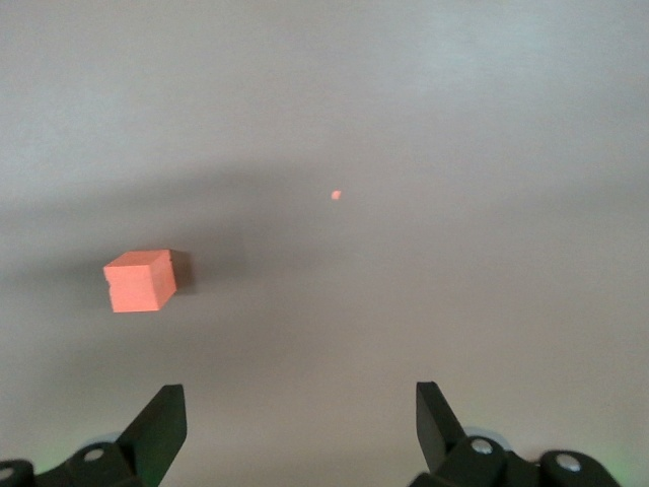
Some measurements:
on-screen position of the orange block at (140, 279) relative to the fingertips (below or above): above
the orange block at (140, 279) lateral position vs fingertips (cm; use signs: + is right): -21
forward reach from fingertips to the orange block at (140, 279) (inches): 12
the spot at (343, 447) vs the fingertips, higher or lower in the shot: lower
